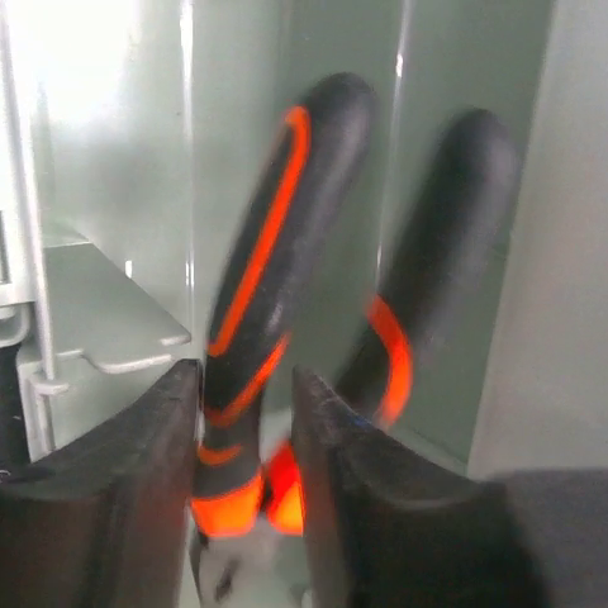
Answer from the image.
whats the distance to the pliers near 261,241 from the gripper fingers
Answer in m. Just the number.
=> 0.05
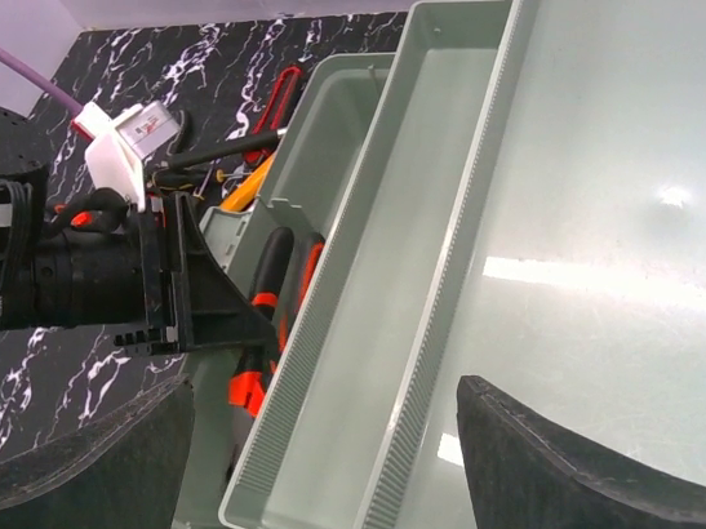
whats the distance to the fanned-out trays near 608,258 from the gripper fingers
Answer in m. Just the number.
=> 0.17
